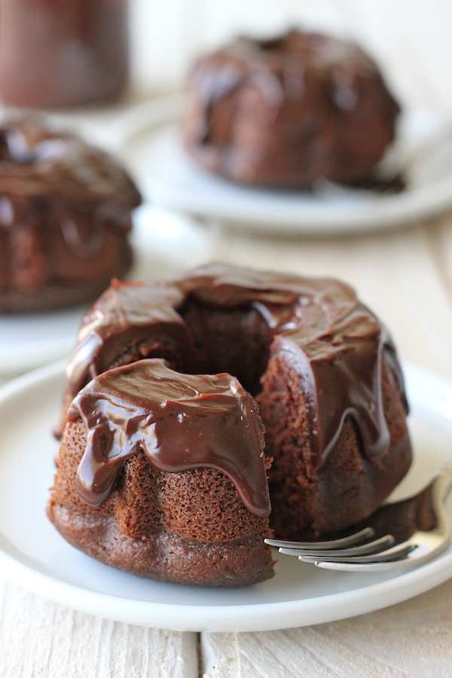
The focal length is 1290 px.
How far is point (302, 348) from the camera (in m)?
0.346
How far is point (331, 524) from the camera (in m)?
0.346
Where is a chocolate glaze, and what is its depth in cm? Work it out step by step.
Pixel: (293, 334)
Opposite edges: (91, 309), (401, 376)
Size in pixels = √((401 - 91)² + (376 - 309)²) = 317 px
True size ≈ 8.8 cm
Depth = focal length × true size / size in pixels = 1290 × 8.8 / 317 = 35.8 cm
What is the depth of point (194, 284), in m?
0.379
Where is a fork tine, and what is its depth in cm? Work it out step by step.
Pixel: (364, 559)
Opposite edges: (298, 559), (416, 547)
Size in pixels = √((416 - 298)² + (559 - 547)²) = 119 px
True size ≈ 3.0 cm
Depth = focal length × true size / size in pixels = 1290 × 3.0 / 119 = 32.5 cm
